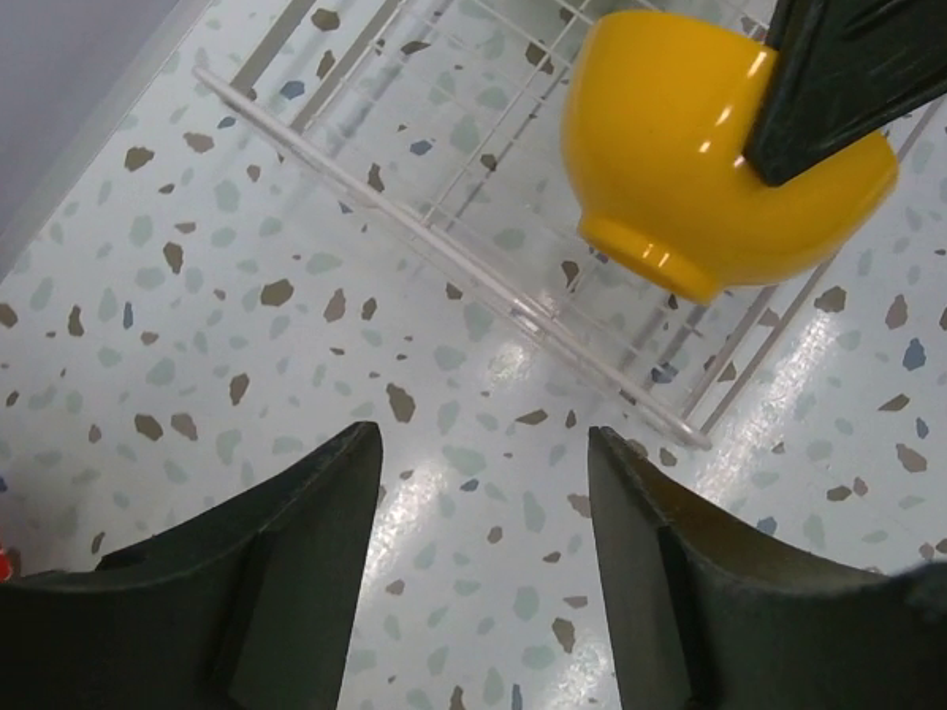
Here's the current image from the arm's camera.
The axial distance from the jaws to the dish rack at (428, 119) is 27 centimetres.
Compared with the jaws, the dish rack at (428, 119) is off to the left.
